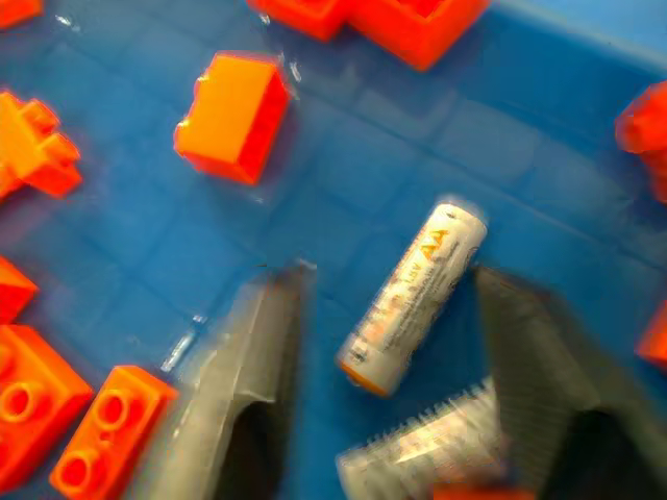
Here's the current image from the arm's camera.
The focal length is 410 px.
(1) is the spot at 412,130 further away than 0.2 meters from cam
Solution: No.
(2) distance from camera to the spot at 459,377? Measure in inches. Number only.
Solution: 4.3
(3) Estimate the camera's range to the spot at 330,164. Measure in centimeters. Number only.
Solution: 13.2
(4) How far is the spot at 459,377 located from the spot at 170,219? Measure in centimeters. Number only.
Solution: 10.1
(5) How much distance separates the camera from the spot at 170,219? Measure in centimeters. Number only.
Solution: 13.5
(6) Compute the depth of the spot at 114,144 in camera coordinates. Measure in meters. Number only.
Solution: 0.146
